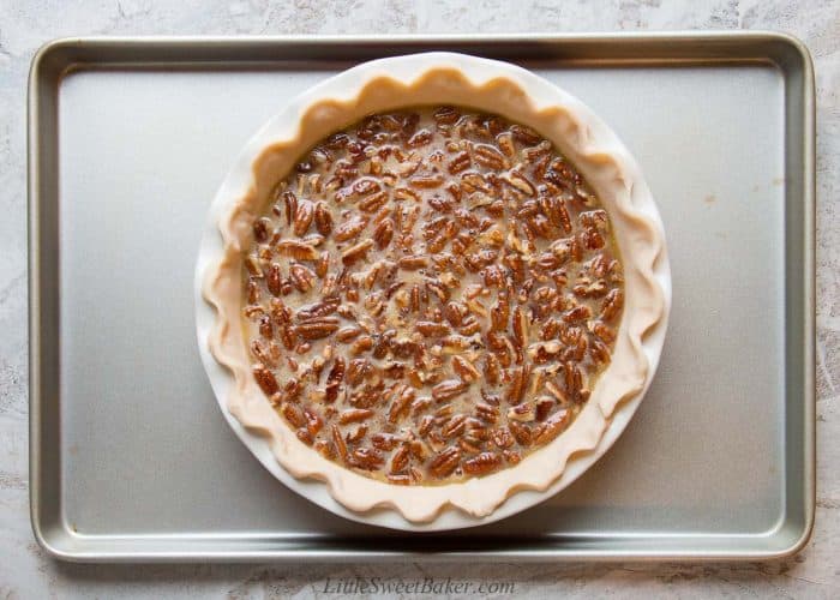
the ceramic pie plate range from camera ... 68.0 cm
the pie at (436, 293) width estimate ... 25.0 cm
the ceramic pie plate breadth ... 25.4 cm
the silver tray overall length ... 44.6 cm
the pie at (436, 293) depth value ... 68.4 cm
